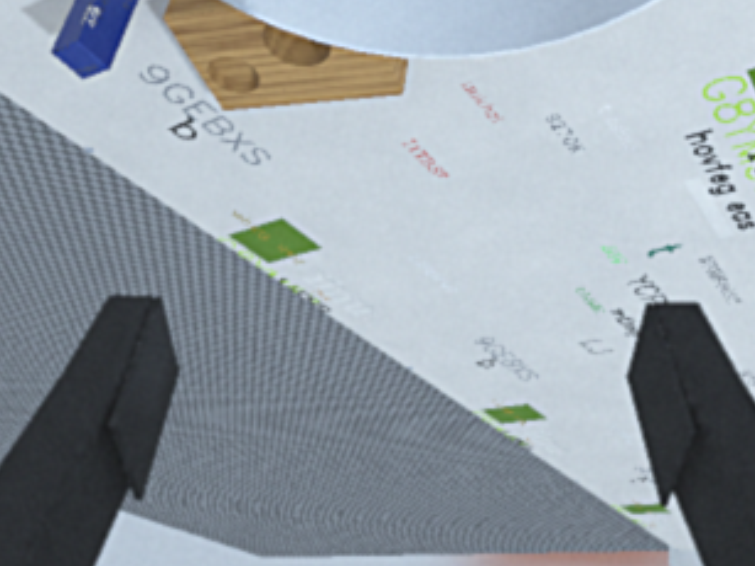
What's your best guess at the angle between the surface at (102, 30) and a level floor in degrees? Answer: 90
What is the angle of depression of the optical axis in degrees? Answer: 28
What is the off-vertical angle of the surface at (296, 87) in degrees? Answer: 90
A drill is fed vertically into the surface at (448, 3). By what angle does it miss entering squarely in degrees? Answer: 90
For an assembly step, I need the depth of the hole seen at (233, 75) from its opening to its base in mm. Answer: 9
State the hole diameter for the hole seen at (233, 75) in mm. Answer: 28
